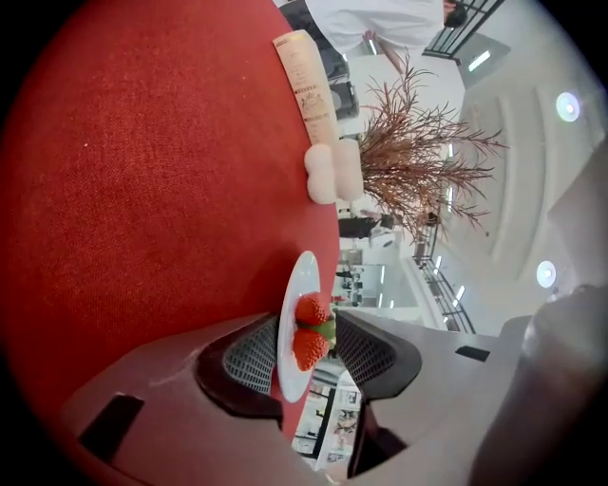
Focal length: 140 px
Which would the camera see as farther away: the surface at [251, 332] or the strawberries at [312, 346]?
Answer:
strawberries at [312, 346]
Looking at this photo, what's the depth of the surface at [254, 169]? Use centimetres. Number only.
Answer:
9.2
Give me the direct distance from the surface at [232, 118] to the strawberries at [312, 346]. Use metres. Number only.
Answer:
0.186
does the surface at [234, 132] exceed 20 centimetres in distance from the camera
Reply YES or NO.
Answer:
NO
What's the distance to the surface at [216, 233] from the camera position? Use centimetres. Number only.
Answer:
6.6
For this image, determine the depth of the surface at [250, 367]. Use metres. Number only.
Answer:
0.071
